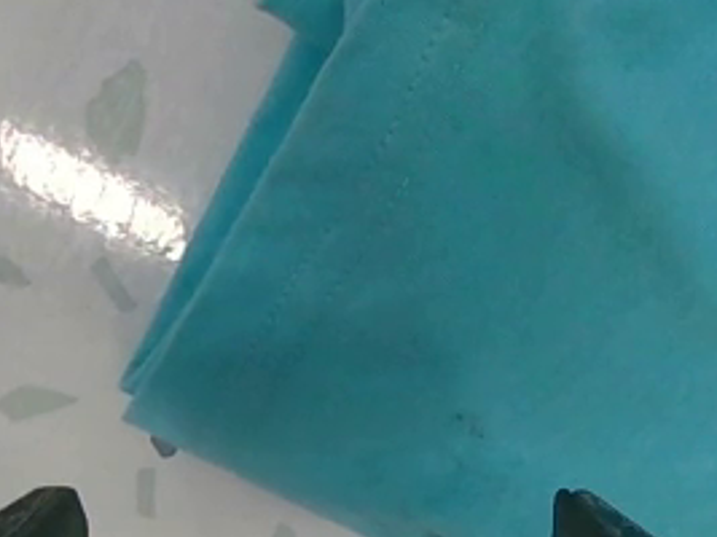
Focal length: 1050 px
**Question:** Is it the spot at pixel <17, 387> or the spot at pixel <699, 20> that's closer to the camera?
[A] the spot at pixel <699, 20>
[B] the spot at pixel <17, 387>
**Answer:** [A] the spot at pixel <699, 20>

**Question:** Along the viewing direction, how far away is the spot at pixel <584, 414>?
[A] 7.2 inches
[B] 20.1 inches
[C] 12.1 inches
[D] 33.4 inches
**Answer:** [A] 7.2 inches

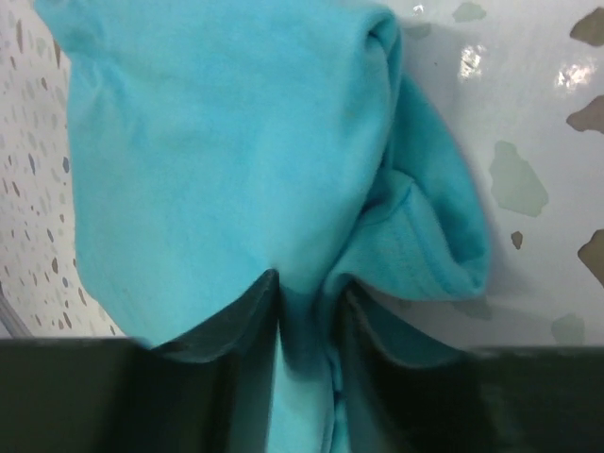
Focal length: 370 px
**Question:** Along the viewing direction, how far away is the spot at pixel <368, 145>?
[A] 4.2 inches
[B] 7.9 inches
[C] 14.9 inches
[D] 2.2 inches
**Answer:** [A] 4.2 inches

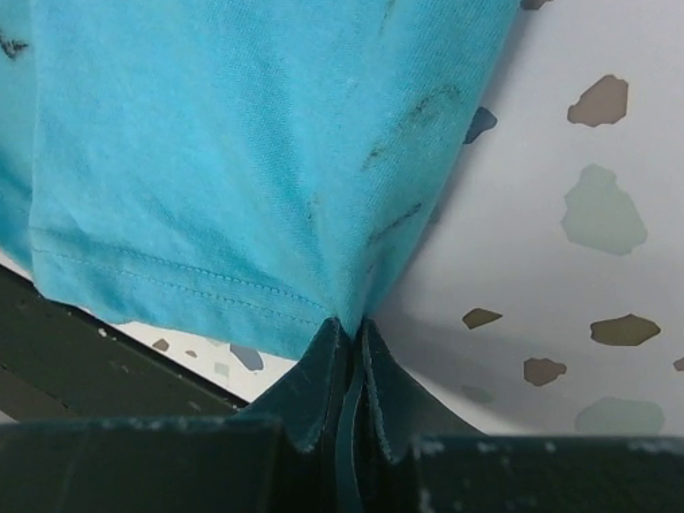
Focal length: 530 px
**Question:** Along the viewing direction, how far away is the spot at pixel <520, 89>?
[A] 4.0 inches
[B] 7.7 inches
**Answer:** [A] 4.0 inches

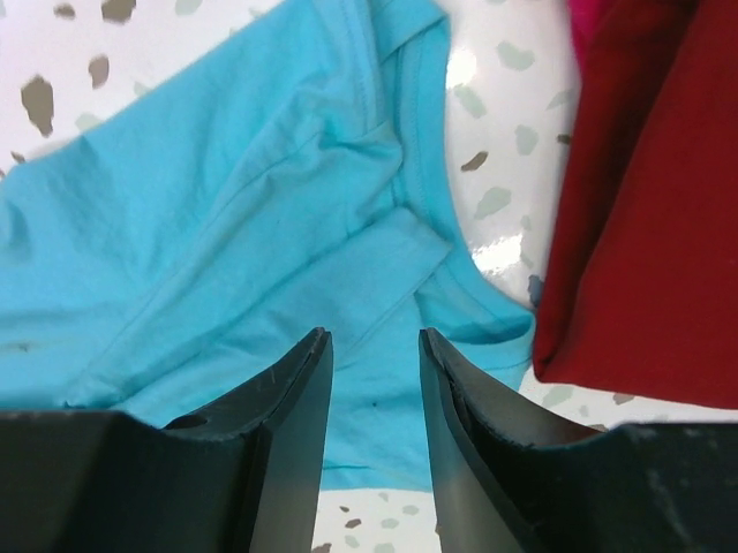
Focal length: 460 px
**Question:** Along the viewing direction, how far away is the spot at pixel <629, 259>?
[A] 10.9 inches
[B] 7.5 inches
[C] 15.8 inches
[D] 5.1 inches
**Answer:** [B] 7.5 inches

